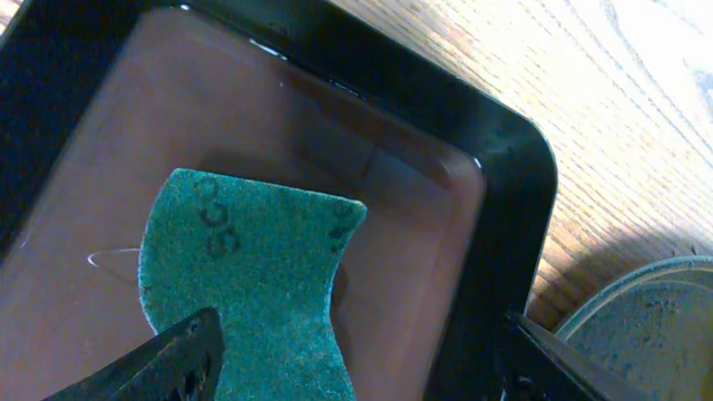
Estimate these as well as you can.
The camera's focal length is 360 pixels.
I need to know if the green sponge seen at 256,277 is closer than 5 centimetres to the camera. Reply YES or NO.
NO.
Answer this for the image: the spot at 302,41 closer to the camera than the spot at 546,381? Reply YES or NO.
NO.
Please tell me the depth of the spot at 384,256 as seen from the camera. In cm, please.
16.9 centimetres or so.
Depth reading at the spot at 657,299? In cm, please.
Estimated at 22.6 centimetres.
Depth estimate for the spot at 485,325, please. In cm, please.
Maybe 15.7 centimetres.
